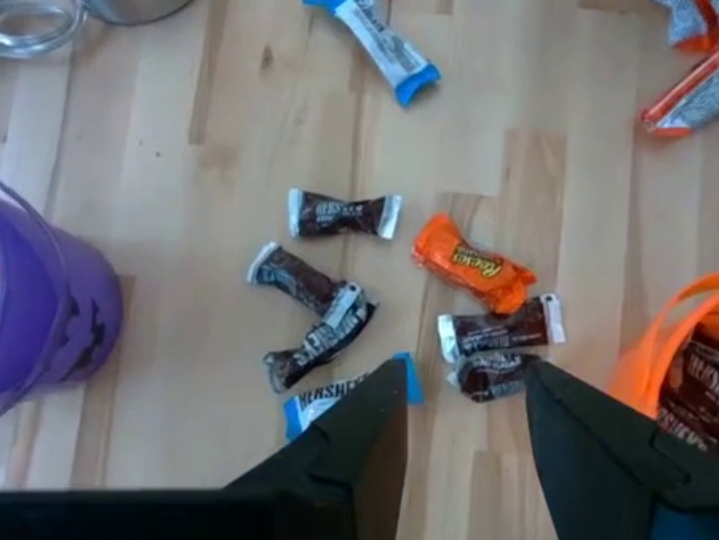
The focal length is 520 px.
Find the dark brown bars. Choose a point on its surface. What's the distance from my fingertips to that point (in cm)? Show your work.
Where the fingertips would meet: at (469, 383), depth ≈ 11.0 cm
Dark brown bars: at (497, 334), depth ≈ 32.6 cm
Forward = object depth - fingertip depth = 32.6 - 11.0 = 21.6 cm
Right of the fingertips ≈ 3.8 cm
Down from the fingertips ≈ 0.8 cm
Total distance = sqrt(forward^2 + right^2 + down^2) = sqrt(21.6^2 + 3.8^2 + 0.8^2) = 21.9 cm
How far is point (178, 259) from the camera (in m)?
0.351
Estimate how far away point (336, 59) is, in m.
0.362
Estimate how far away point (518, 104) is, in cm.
35.4
